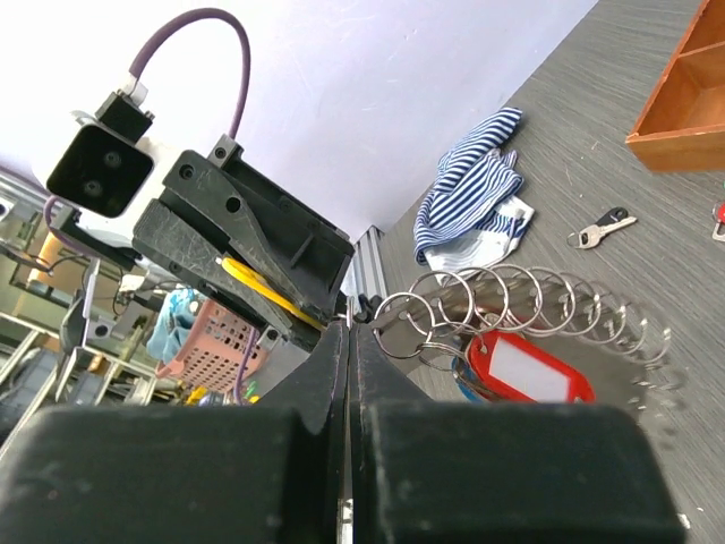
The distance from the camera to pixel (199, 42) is 63.8 centimetres.
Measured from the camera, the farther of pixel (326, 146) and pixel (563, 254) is pixel (326, 146).
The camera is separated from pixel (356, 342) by 12.0 centimetres.
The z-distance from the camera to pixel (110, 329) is 92.4 centimetres.
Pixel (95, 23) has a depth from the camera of 60.8 centimetres.
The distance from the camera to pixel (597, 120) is 50.3 centimetres.
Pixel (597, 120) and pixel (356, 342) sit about 51.0 centimetres from each other.
